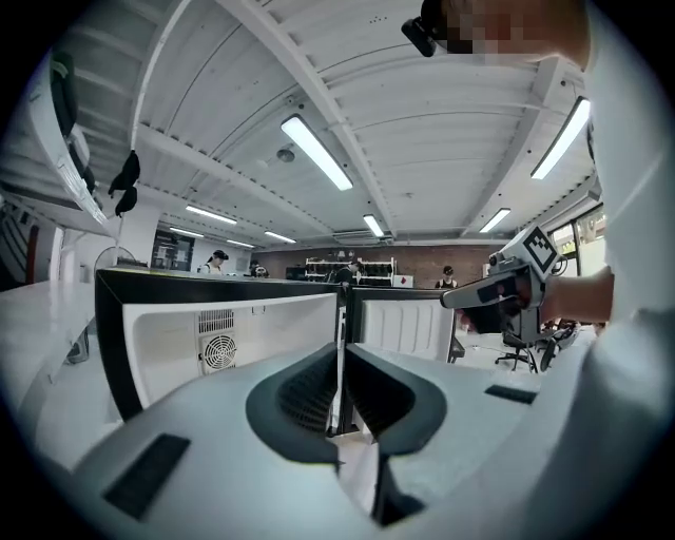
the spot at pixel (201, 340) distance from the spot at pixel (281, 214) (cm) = 409
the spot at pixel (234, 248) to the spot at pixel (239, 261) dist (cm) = 46
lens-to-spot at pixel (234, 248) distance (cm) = 475
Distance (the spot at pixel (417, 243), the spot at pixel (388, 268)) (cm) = 112
